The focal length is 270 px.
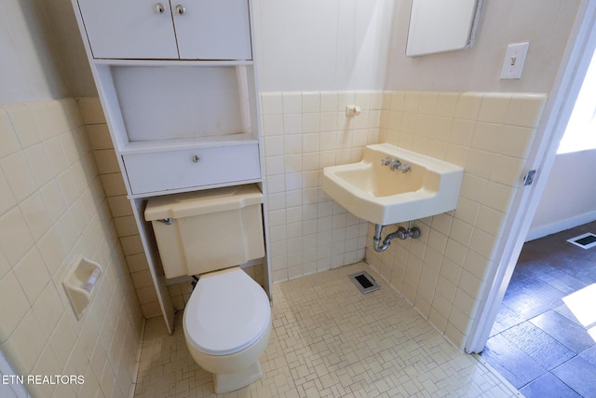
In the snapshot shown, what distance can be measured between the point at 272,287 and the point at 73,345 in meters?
1.06

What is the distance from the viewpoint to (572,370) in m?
1.23

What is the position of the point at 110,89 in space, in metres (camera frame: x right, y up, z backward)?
(-0.73, 0.43, -1.05)

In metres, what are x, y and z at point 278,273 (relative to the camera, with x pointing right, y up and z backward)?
(-0.13, -0.50, -1.79)

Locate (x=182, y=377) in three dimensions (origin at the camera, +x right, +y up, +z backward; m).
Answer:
(-0.53, -0.81, -1.23)

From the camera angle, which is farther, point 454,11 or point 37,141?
point 454,11

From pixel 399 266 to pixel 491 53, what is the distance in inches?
46.2

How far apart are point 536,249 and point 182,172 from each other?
258cm

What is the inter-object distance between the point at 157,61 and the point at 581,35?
135cm

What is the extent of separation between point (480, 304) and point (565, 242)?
5.38ft

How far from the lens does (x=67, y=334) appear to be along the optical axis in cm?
75

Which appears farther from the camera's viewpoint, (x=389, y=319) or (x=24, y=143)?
(x=389, y=319)

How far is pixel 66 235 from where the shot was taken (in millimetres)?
841

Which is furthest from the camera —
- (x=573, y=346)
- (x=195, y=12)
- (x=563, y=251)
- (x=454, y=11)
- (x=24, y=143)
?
(x=563, y=251)

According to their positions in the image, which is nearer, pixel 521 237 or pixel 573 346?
pixel 521 237

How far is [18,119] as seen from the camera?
688 mm

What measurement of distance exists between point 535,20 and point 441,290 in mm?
1172

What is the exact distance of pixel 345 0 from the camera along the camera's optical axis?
4.35 ft

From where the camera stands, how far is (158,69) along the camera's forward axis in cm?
116

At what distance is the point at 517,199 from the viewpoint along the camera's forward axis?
3.29ft

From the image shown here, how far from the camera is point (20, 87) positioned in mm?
751

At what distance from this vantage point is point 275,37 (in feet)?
4.17

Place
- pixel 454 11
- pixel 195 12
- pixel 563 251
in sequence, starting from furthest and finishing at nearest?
1. pixel 563 251
2. pixel 454 11
3. pixel 195 12
